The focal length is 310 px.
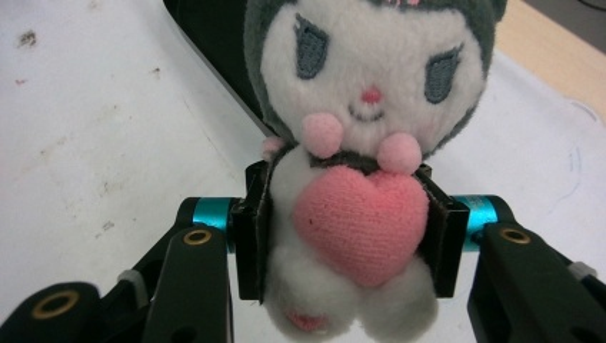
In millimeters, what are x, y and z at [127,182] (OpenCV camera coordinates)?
(-140, 9, 248)

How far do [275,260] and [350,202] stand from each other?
27mm

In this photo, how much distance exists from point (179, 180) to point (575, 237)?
0.283 m

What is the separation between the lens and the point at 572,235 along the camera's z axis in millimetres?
205

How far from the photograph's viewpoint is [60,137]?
0.885 feet

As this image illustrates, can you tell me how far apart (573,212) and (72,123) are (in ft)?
1.317

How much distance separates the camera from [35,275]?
22.7 centimetres

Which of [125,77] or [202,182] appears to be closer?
[202,182]

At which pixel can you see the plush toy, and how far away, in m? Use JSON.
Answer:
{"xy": [358, 177], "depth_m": 0.074}

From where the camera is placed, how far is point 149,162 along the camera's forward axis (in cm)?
25.3

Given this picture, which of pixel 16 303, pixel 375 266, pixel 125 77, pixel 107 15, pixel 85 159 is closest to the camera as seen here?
pixel 375 266

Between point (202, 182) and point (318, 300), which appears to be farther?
point (202, 182)

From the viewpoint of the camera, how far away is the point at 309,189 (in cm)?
7.6

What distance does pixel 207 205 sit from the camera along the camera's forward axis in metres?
0.086

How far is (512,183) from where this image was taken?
221 millimetres

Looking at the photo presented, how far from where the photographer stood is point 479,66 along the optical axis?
72 mm

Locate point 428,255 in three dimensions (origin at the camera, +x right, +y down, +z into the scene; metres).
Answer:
(0.033, 0.022, 0.083)

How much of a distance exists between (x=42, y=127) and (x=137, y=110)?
0.089 meters
